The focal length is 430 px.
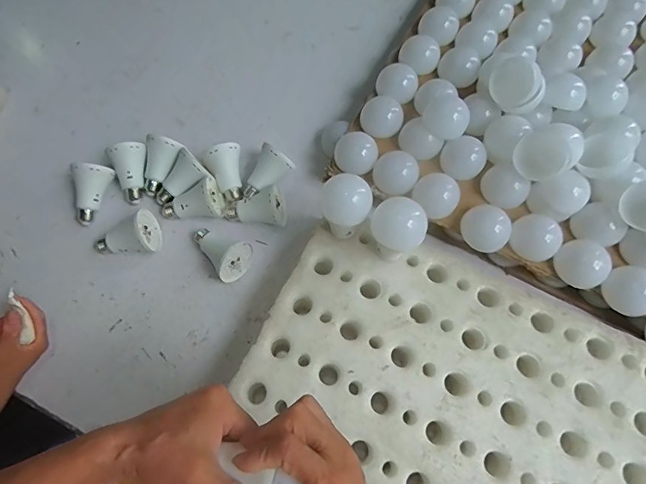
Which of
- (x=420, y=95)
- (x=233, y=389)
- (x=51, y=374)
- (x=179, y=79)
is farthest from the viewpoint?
(x=179, y=79)

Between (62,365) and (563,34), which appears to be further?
(563,34)

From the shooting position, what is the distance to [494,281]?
58.8 cm

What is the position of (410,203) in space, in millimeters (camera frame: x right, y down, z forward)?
(105, -46, 534)

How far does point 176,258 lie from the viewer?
0.636 meters

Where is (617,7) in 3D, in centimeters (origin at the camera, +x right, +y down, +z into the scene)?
(49.6, -39.8, 77.4)

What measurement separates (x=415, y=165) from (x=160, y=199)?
0.392m

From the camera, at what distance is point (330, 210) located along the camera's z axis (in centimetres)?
53.0

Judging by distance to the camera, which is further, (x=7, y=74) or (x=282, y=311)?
(x=7, y=74)

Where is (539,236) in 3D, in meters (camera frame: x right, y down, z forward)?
(0.291, -0.007, 0.610)

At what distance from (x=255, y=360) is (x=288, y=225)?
23.1 cm

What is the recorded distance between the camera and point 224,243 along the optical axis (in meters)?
0.638

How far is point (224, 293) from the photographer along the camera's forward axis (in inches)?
24.78

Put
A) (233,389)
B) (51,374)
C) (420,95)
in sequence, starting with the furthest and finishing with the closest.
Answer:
(420,95), (51,374), (233,389)

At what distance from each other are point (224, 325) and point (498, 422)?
368 mm

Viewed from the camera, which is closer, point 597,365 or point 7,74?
point 597,365

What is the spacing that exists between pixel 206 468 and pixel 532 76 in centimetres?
61.8

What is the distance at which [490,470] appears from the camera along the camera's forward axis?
0.509 meters

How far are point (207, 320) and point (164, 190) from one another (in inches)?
8.46

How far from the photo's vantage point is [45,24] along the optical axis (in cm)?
78.4

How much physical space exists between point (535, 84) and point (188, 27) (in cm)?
61.5

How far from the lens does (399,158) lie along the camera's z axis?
0.650 m

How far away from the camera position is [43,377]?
56.6cm
